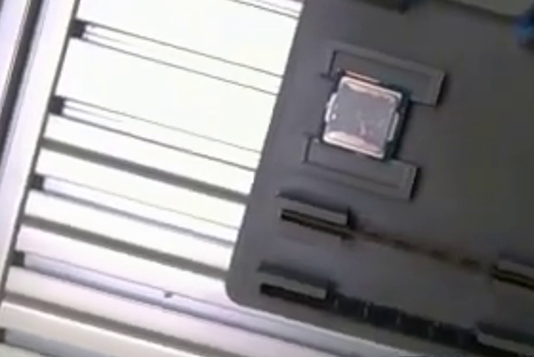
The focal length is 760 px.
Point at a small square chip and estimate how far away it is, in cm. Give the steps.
Pixel: (365, 111)
Endpoints: (327, 105), (400, 126)
Apparent span = √((400 − 327)² + (126 − 105)²) = 76 px
True span ≈ 3.6 cm
Depth = focal length × true span ÷ apparent span = 760 × 3.6 ÷ 76 = 36.0 cm
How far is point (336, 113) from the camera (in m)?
0.356
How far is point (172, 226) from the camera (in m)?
0.377
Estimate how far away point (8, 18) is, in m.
0.366
